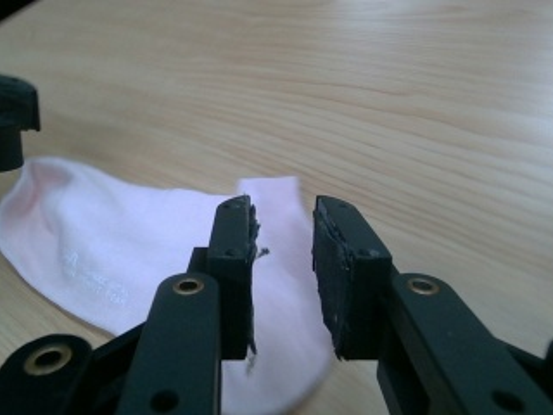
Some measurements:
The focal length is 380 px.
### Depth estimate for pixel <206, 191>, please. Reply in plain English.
The depth of pixel <206, 191> is 18.8 cm.

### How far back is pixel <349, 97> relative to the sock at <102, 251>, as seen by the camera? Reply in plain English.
Relative to the sock at <102, 251>, pixel <349, 97> is further back by 4.5 cm.

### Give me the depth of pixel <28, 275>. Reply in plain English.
The distance from the camera to pixel <28, 275> is 17.0 cm.

